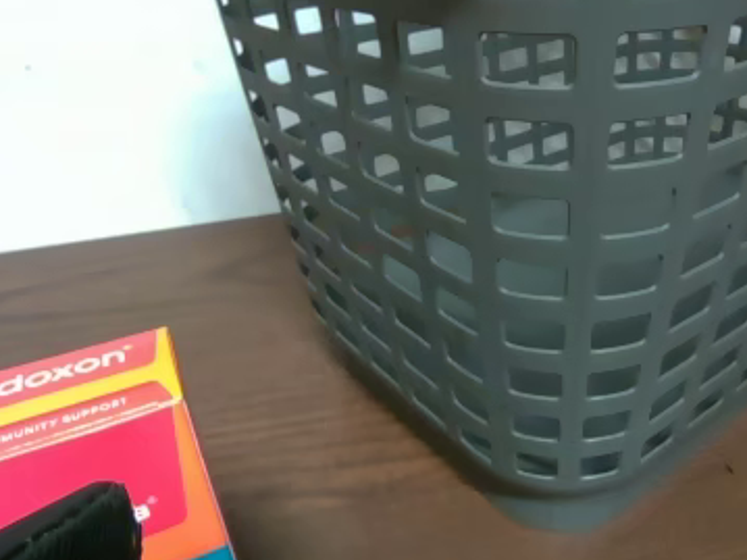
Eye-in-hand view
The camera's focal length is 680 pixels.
The horizontal offset in the image from the tool tip to the orange box near column 23, row 461 is 10.2cm to the left.
The axial distance from the jaws to the orange box near column 23, row 461 is 5.1cm.
